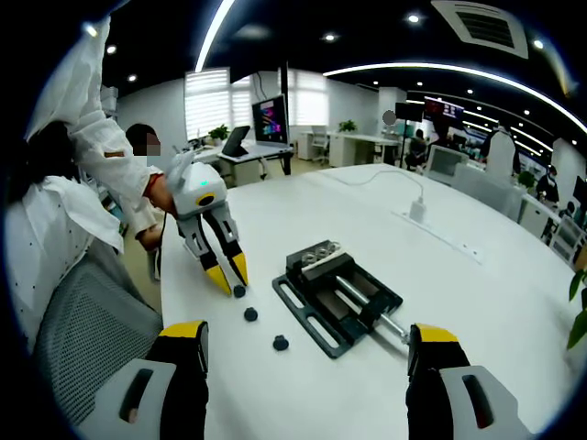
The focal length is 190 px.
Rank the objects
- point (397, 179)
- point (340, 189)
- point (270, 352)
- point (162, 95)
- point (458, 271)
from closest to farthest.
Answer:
1. point (270, 352)
2. point (458, 271)
3. point (340, 189)
4. point (397, 179)
5. point (162, 95)

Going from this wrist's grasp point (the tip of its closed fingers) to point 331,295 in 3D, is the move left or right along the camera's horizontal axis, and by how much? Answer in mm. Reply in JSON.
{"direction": "right", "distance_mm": 34}

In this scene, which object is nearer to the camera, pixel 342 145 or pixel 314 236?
pixel 314 236

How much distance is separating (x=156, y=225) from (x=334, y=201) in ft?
2.377

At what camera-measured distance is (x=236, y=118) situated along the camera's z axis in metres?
3.625

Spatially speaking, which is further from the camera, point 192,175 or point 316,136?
point 316,136

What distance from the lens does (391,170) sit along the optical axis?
0.925 metres

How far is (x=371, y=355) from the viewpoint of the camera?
0.611ft

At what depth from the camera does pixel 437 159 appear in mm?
1091

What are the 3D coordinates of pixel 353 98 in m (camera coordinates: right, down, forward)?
(1.476, -3.827, 4.452)

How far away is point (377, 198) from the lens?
588 millimetres

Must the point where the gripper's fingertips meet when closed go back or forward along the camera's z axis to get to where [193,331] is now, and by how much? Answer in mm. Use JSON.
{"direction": "back", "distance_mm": 40}

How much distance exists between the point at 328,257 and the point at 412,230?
0.919ft

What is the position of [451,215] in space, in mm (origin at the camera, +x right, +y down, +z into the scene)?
(491, -56, 500)

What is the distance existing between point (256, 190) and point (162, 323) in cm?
52.0

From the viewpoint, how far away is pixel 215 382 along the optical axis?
6.03 inches

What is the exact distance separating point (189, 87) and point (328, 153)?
3.428m

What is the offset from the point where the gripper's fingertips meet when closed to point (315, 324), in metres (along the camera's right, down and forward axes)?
(0.014, 0.054, 0.103)

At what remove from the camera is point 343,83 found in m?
4.106

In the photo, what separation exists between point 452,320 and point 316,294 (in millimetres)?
216

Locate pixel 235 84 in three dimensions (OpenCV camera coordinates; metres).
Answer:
(-1.453, -3.248, 3.179)

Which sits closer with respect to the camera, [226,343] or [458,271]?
[226,343]

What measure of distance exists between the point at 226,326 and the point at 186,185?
18.7 centimetres

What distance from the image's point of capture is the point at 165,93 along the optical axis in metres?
2.472

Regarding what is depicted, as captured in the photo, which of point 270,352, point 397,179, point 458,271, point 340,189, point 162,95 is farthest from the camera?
point 162,95

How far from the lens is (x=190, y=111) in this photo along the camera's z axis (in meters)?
3.000

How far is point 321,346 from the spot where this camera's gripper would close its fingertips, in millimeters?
103
